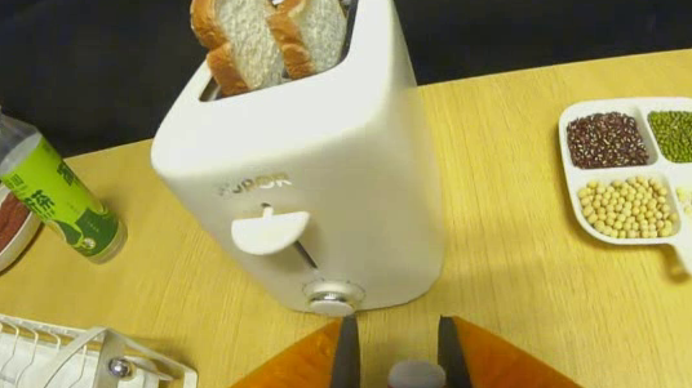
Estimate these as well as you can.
From where this photo was taken, how far away is the green-labelled bottle at pixel (x=52, y=186)?
=> 30.5 cm
Which is nearer to the camera, would you say: the white toaster at pixel (x=316, y=177) or the spot at pixel (x=301, y=1)?
=> The white toaster at pixel (x=316, y=177)
Q: distance between the white toaster at pixel (x=316, y=177) and the green-labelled bottle at pixel (x=52, y=186)?
=> 28.4 cm
Depth estimate for the spot at pixel (x=416, y=34), please.
=> 48.3 cm
The spot at pixel (x=480, y=173) vs the spot at pixel (x=300, y=212): is the first one nearer the camera? Return a boolean.
=> False
The spot at pixel (x=373, y=128) or the spot at pixel (x=362, y=311): which one is nearer the camera?
=> The spot at pixel (x=373, y=128)
What distance separates the spot at pixel (x=301, y=1) from the spot at pixel (x=480, y=173)?
=> 20.2 cm
For this image, determine the depth of the spot at pixel (x=43, y=146).
=> 29.7 cm
